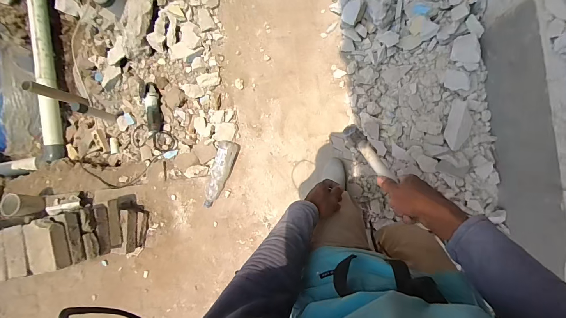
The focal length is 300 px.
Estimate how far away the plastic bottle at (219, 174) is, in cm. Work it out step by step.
Edge pixels: (225, 140), (209, 207)
Real size ≈ 33.6 cm
Apparent size = √((225 − 209)² + (207 − 140)²) = 69 px
Depth = focal length × real size ÷ apparent size = 300 × 33.6 ÷ 69 = 146.1 cm
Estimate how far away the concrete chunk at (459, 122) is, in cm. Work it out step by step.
Edge pixels: (466, 101), (452, 150)
Real size ≈ 19.7 cm
Apparent size = √((466 − 452)² + (150 − 101)²) = 51 px
Depth = focal length × real size ÷ apparent size = 300 × 19.7 ÷ 51 = 115.9 cm
